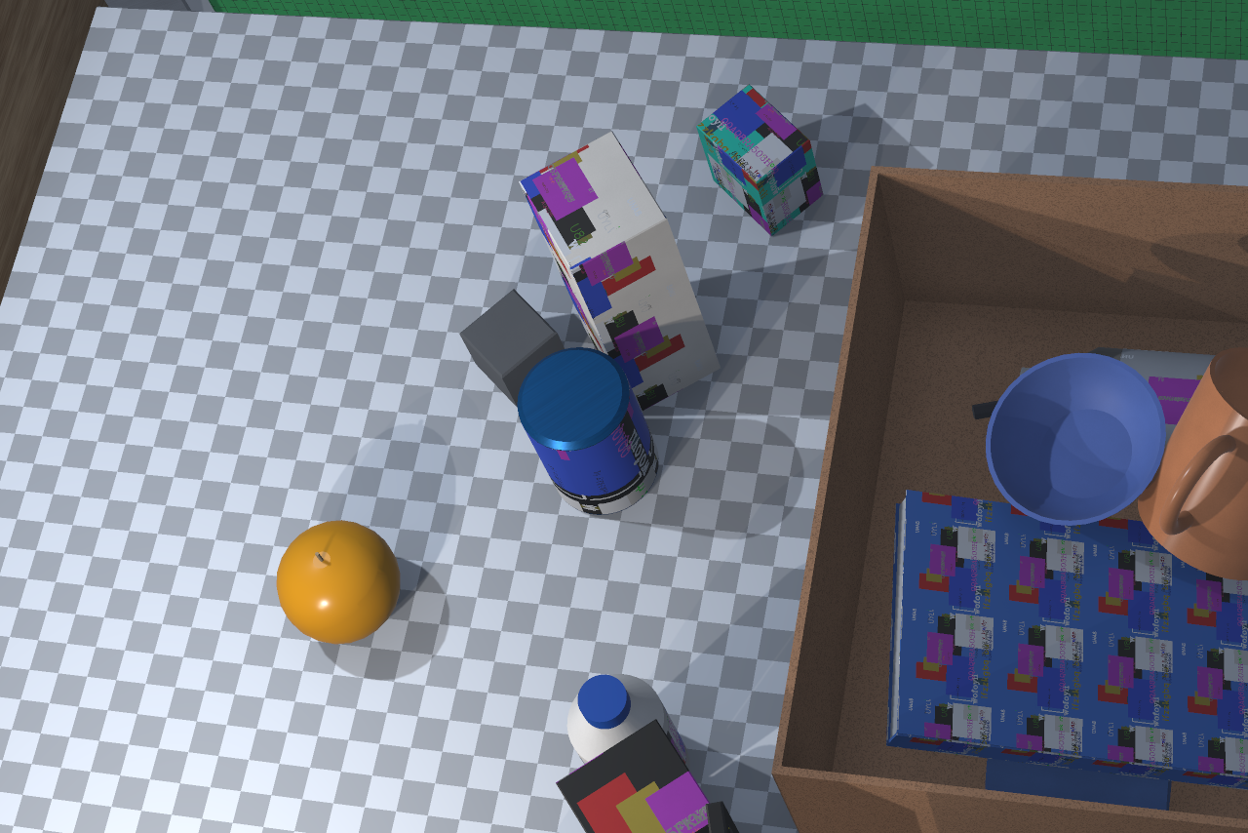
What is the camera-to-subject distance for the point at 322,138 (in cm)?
192.0

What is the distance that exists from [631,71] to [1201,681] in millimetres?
648

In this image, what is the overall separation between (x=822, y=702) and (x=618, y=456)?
219 millimetres

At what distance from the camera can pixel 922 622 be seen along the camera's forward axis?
1501mm

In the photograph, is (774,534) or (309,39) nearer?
(774,534)

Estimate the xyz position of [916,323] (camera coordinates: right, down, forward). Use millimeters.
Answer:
(199, -63, 1751)

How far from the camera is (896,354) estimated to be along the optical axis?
1743 mm

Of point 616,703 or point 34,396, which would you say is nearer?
point 616,703

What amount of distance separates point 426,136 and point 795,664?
23.61 inches

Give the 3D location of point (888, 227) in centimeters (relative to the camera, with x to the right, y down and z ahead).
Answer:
(17.1, -12.2, 167.0)

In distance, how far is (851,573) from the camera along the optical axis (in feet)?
5.366

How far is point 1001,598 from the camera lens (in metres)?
1.515

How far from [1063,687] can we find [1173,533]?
113mm

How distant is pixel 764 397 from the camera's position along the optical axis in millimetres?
1752

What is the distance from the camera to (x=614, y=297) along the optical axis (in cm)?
163.4

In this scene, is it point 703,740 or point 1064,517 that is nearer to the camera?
point 1064,517

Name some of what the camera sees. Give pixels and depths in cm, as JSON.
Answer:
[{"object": "cube", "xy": [510, 342], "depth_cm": 175.3}, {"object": "box", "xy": [760, 159], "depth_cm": 174.9}]

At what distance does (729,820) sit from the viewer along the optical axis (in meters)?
1.194
